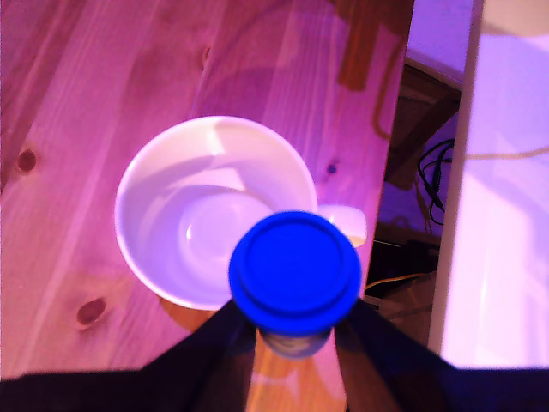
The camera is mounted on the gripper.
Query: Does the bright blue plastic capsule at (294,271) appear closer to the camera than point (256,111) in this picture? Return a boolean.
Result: true
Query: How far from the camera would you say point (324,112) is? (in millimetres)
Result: 265 mm
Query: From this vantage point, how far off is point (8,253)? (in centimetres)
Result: 23.0 cm
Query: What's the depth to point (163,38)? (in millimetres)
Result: 272 mm
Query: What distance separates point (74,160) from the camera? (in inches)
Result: 9.7 in
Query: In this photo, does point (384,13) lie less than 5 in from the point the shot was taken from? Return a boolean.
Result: false
